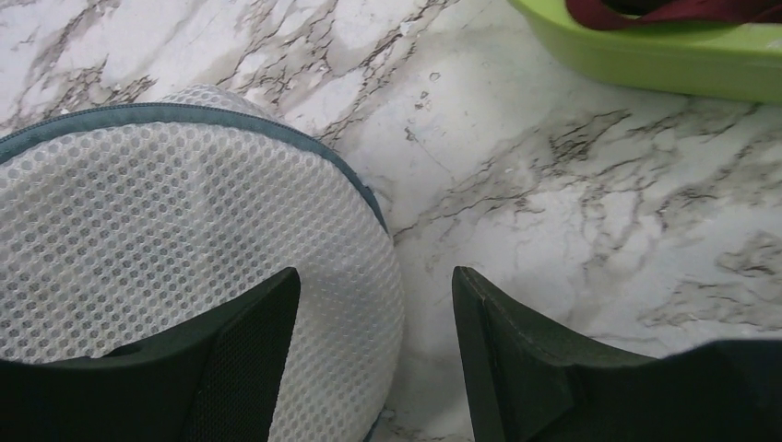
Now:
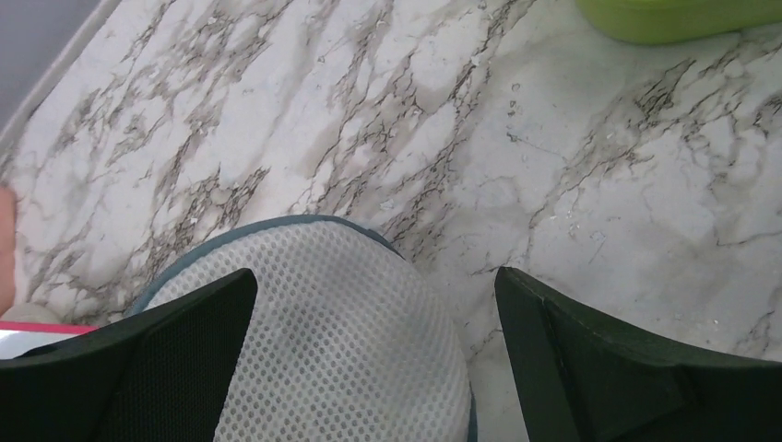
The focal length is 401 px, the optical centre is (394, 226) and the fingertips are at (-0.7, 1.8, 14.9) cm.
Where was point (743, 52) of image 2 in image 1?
[682, 124]
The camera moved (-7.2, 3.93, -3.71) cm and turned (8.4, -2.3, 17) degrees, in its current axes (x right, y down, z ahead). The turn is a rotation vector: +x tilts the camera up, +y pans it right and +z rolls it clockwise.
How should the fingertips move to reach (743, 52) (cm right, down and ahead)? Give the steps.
In image 1: (682, 124)
Lens distortion: small
Without the rotation = (682, 124) rotated by (-8.4, 2.3, -17) degrees = (661, 102)
Parallax in x = 661 − 743 = -82 px
Pixels from centre = 661 − 394 = 267 px
Depth = (focal length × move right − pixels from centre × move ahead) / parallax = (401 × (-7.2) − 267 × (-3.71)) / (-82) = (-2887.2 − (-990.57)) / (-82) = -1896.63 / (-82) = 23.1 cm
Right of the camera ≈ 20.4 cm
Down from the camera ≈ -10.2 cm
From the fingertips = (right, down, depth) − fingertips = (20.4, -10.2, 23.1) − (-0.7, 1.8, 14.9) = (21.1, -12.0, 8.2) cm
Is that point where the fingertips would close? no
